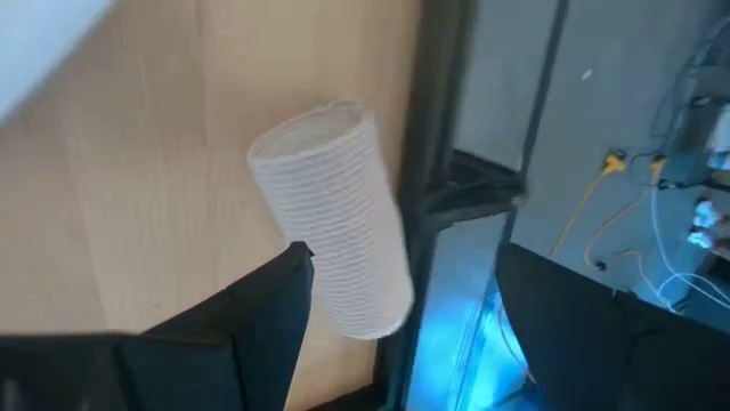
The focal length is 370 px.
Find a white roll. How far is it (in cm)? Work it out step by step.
Pixel: (366, 281)
Endpoints: (301, 115), (386, 334)
Size in the image = sqrt((386 - 301)^2 + (334 - 115)^2) = 235 px
Real size ≈ 10.9 cm
Distance from the camera = focal length * real size / size in the image = 370 * 10.9 / 235 = 17.2 cm
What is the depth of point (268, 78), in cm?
14.4
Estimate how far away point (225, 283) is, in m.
0.169
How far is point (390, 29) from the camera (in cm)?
16.0
